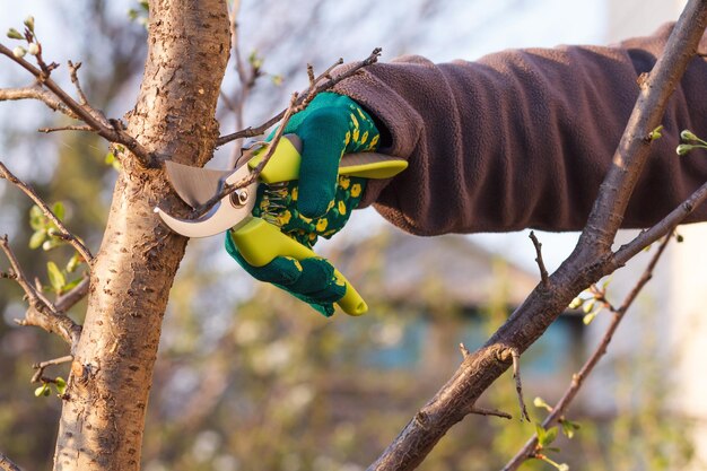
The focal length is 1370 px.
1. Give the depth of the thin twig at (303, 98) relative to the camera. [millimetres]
approximately 1075 millimetres
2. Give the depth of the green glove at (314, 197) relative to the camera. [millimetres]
approximately 1040 millimetres
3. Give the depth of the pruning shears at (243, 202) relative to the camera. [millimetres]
approximately 1050 millimetres
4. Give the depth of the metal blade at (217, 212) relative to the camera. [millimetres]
approximately 1027 millimetres
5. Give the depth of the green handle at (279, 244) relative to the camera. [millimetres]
approximately 1072 millimetres
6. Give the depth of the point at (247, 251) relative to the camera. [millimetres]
approximately 1055 millimetres
